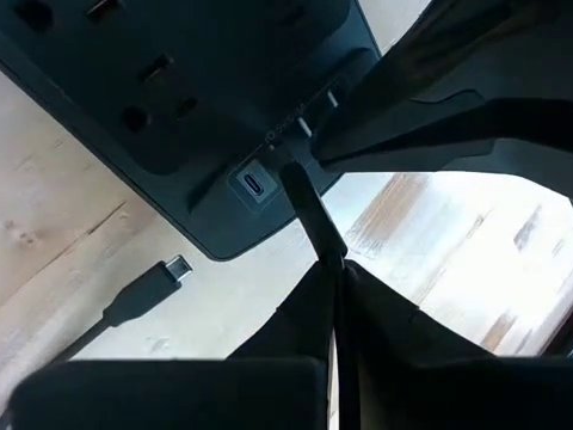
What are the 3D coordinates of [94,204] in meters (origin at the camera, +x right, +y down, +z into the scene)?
(-0.067, -0.004, 0.141)

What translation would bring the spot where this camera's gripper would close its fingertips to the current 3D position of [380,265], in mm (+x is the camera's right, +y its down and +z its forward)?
(38, 12, 118)

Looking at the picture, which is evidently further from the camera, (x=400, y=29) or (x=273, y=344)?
(x=400, y=29)

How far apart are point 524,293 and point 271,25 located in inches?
13.22

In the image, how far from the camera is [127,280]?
0.16 metres

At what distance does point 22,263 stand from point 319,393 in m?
0.14

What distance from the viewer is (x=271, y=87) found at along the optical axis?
124 millimetres

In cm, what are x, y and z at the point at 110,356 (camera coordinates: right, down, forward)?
(-7.2, 5.8, 16.4)

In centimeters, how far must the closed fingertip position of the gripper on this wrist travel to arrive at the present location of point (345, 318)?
2.1

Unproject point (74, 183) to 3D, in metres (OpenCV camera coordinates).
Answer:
(-0.071, -0.011, 0.135)

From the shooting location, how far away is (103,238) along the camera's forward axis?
0.479ft

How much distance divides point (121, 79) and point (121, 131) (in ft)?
0.05

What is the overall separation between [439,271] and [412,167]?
0.537 ft

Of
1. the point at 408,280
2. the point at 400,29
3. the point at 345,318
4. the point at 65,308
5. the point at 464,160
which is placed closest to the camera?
the point at 345,318

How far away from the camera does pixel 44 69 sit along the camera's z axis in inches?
3.85

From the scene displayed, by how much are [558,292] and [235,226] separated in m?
0.38

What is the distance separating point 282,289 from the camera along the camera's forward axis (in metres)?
0.20

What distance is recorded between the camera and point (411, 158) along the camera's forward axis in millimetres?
115

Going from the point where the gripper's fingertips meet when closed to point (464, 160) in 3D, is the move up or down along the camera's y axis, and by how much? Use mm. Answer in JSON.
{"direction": "up", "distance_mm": 34}

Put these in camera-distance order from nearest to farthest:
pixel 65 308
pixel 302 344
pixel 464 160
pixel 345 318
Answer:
1. pixel 302 344
2. pixel 345 318
3. pixel 464 160
4. pixel 65 308

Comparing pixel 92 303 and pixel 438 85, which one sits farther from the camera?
pixel 92 303

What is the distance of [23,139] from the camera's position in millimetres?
124

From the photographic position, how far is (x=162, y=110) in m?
0.11

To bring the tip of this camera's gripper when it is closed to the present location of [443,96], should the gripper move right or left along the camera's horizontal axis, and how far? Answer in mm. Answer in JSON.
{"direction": "right", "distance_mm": 23}

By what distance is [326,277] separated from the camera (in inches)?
3.52

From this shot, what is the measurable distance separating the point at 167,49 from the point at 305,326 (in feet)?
0.28
